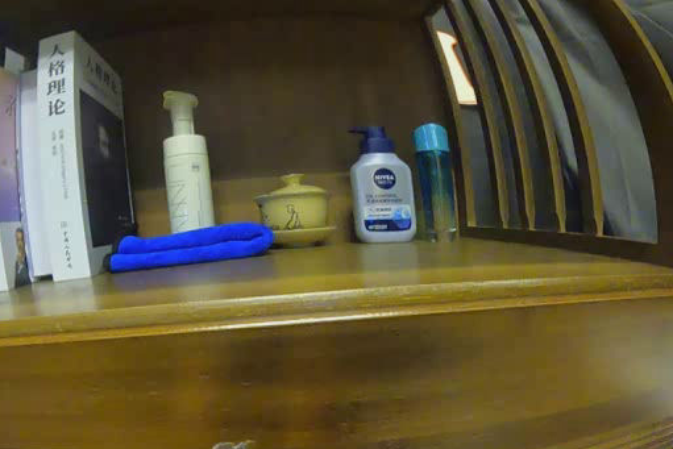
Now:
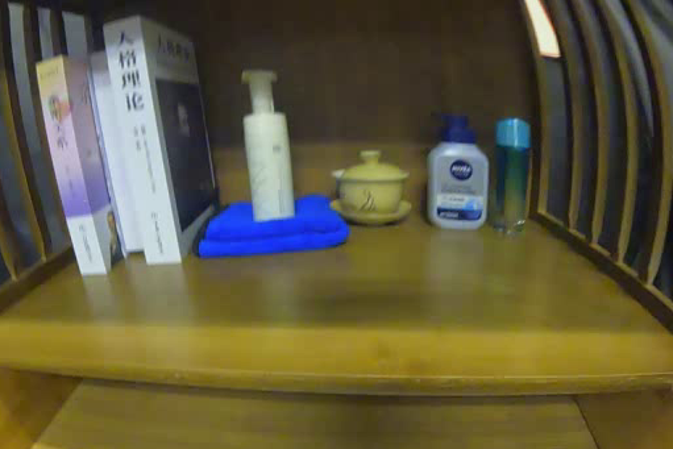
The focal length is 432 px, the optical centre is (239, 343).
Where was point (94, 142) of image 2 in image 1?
[12, 154]
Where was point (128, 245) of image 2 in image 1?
[36, 268]
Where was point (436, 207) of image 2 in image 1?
[363, 221]
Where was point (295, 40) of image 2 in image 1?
[218, 75]
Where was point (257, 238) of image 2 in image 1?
[173, 249]
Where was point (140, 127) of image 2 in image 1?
[58, 131]
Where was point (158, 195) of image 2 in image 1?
[70, 203]
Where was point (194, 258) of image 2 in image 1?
[105, 274]
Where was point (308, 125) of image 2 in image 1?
[230, 160]
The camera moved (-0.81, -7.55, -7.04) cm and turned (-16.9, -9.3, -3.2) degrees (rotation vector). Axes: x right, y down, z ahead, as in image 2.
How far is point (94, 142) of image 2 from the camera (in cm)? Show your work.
In image 1: (12, 154)
Lens distortion: too large to triangulate
Estimated depth: about 32.8 cm
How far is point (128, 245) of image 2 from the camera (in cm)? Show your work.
In image 1: (36, 268)
Lens distortion: too large to triangulate
Estimated depth: about 39.6 cm
